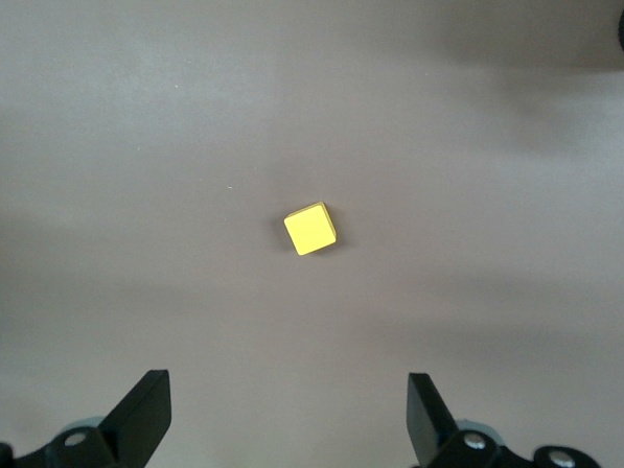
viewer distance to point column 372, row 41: 0.49 meters
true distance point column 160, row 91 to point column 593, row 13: 0.53 meters
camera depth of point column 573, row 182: 0.50 meters
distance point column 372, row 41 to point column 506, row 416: 0.54 meters
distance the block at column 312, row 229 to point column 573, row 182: 0.34 meters
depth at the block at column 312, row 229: 0.49 meters
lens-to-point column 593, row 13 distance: 0.47 meters
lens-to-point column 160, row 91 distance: 0.52 meters
